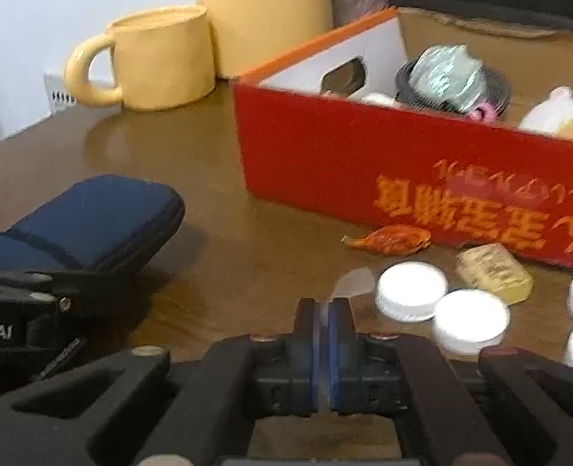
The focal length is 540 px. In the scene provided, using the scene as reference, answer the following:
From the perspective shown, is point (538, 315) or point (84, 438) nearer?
point (84, 438)

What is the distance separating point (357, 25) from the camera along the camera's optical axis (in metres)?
0.38

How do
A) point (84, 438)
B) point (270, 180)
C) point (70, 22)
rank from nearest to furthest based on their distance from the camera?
point (84, 438), point (270, 180), point (70, 22)

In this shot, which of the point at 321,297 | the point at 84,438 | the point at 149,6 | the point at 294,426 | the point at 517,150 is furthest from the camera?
the point at 149,6

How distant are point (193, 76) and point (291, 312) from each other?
0.977 feet

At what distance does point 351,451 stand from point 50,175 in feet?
0.98

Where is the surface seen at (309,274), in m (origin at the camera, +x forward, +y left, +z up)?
(0.252, -0.011, -0.019)

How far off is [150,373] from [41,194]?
0.30m

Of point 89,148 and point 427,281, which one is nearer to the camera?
point 427,281

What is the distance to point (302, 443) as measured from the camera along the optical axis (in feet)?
0.57

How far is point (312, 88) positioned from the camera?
339 millimetres

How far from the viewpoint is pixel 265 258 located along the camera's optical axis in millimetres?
266

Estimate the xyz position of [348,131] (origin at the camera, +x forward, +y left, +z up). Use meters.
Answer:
(0.252, -0.029, 0.048)

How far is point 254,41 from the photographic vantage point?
0.48 metres

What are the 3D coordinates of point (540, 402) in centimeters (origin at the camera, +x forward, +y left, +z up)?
(6.9, -3.6, -2.5)

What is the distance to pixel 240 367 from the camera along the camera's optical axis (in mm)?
86

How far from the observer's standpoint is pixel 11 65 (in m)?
1.31

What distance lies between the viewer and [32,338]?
144mm

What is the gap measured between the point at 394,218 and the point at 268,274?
0.07m

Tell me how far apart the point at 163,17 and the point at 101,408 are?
492 millimetres

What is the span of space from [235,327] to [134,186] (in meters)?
0.08

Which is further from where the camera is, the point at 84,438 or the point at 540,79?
the point at 540,79

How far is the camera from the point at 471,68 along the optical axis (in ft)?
1.18
